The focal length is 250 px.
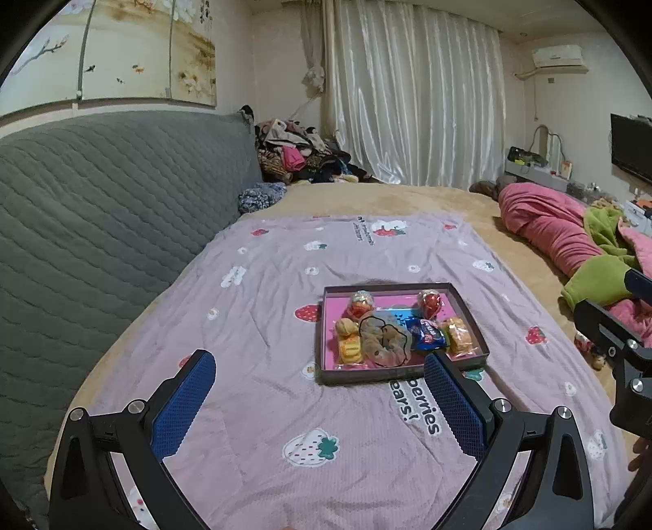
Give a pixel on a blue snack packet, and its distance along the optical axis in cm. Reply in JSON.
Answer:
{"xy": [426, 335], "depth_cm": 40.1}

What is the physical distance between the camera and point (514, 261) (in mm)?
678

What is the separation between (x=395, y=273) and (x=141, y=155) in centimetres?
85.2

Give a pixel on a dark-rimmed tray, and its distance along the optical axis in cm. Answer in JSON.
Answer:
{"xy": [401, 373], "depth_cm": 38.1}

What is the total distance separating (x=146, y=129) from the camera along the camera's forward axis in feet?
1.908

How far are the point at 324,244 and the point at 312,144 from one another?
1465mm

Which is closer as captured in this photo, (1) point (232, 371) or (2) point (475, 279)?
(1) point (232, 371)

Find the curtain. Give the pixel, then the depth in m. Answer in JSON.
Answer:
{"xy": [408, 114], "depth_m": 2.134}

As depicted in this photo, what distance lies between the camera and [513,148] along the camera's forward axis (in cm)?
217.8

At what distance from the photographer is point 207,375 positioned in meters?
0.099

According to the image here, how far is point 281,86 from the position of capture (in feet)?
6.974

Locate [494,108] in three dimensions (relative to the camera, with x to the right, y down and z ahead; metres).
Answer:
(2.098, -2.077, 1.981)

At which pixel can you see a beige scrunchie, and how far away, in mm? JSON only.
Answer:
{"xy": [385, 341], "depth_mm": 431}

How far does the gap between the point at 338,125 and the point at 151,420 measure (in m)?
2.738

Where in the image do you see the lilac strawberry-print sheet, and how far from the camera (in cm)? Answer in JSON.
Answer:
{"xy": [285, 326], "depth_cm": 50.7}

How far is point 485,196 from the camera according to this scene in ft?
4.721

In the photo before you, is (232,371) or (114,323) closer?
(232,371)

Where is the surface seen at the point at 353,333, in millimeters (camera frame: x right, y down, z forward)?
(57, 97, 447)

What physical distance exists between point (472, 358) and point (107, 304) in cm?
78.8

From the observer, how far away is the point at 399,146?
90.50 inches

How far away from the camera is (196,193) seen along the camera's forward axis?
2.916 feet

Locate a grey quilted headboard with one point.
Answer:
[102,212]
